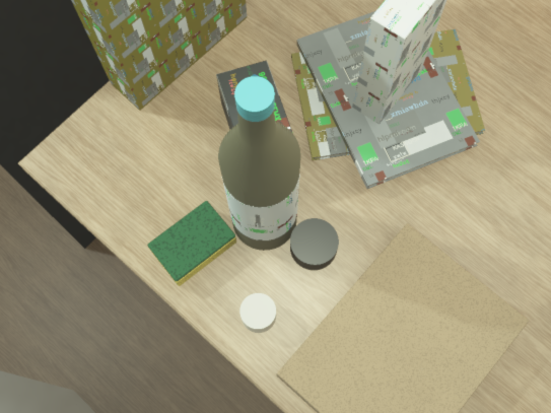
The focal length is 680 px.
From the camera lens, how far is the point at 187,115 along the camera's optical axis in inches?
33.29

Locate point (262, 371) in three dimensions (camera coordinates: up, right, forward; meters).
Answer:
(-0.181, -0.014, 0.740)

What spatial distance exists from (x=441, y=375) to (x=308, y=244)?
0.200m

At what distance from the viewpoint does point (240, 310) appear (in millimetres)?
735

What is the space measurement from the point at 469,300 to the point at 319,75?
0.324 meters

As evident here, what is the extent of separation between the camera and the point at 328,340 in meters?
0.721

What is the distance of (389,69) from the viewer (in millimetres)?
703

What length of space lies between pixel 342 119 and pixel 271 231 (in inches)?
7.24

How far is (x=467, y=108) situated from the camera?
2.737 feet

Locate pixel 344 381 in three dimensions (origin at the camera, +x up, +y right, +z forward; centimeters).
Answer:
(-18.3, 7.2, 70.7)

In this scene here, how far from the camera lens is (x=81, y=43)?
119.9cm

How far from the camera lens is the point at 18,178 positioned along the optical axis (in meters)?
1.323

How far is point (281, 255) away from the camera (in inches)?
30.86

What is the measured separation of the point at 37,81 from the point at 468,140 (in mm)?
751

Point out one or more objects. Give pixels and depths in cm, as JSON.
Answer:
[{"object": "bottle", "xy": [260, 169], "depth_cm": 58.9}, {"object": "box", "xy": [403, 350], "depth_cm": 71.7}, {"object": "sponge", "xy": [192, 243], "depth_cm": 76.1}]
